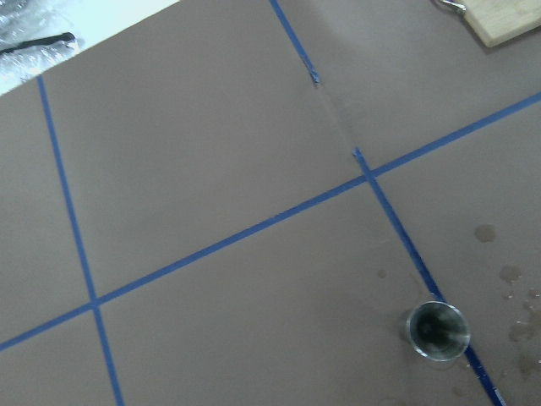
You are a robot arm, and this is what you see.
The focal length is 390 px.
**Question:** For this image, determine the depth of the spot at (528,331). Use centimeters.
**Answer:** 41

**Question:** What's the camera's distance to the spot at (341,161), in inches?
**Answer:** 20

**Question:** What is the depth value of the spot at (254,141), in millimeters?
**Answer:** 540

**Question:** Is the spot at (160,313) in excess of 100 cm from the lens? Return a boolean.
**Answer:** False

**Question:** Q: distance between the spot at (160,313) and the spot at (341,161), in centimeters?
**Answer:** 30

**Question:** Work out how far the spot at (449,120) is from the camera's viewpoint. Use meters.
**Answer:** 0.49

